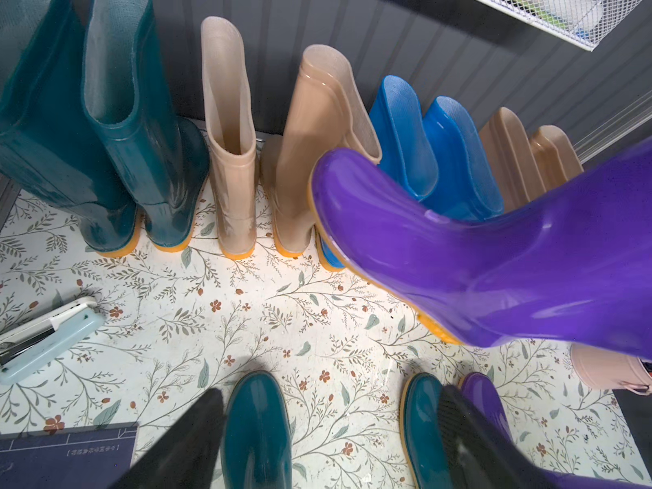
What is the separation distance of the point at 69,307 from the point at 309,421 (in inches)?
13.38

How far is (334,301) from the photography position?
0.479m

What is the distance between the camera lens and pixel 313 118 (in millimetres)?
332

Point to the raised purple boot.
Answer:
(531, 263)

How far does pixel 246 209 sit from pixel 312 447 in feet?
1.042

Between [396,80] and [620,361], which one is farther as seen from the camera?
[620,361]

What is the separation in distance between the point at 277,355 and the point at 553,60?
2.319ft

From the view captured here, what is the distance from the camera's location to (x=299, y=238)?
431 millimetres

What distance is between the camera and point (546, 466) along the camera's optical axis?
471 mm

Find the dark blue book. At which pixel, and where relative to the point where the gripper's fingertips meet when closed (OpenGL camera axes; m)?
[35, 457], offset (-0.313, -0.163, -0.202)

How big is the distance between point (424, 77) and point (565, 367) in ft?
2.078

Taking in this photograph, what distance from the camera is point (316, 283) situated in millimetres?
482

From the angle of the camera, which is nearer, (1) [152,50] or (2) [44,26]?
(2) [44,26]

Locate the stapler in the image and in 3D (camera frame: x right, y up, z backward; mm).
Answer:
(44,335), at (-333, -100, -326)

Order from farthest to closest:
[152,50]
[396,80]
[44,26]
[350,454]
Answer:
1. [350,454]
2. [396,80]
3. [152,50]
4. [44,26]

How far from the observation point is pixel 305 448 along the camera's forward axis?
37.9cm

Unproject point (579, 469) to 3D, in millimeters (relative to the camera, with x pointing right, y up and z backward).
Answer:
(457, -380, -488)

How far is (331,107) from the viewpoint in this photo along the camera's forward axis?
316 millimetres

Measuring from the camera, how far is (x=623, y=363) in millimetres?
503

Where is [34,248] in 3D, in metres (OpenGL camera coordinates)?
(-0.400, -0.005, -0.379)
